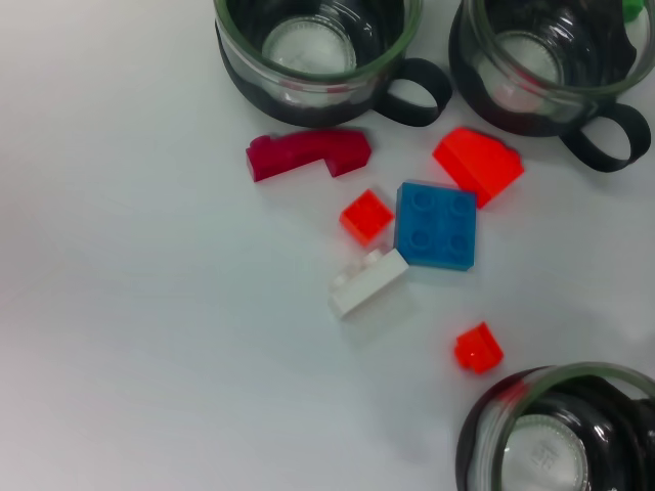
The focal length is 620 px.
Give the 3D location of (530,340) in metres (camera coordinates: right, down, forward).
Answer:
(0.080, 0.037, 0.252)

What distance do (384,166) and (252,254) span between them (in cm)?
6.7

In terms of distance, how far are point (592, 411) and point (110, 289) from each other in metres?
0.188

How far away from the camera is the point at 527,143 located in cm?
27.5

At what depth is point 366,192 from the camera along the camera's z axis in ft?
0.820

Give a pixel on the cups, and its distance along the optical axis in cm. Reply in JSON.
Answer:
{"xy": [313, 46], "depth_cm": 27.4}

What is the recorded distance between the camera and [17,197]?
24.4 cm

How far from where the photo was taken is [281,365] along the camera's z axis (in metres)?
0.239

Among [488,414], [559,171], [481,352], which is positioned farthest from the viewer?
[559,171]

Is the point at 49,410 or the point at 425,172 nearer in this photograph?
the point at 49,410

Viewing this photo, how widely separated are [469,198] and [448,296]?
41 mm

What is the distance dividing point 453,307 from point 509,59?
97 mm

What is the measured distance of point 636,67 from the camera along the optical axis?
238 millimetres

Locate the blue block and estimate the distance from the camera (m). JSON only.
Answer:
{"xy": [437, 225], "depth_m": 0.250}

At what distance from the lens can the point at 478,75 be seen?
245mm

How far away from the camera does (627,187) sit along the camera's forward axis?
275 mm

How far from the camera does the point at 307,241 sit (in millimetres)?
253

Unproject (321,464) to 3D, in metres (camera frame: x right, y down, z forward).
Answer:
(-0.004, 0.081, 0.232)

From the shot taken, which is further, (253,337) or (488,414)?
(253,337)
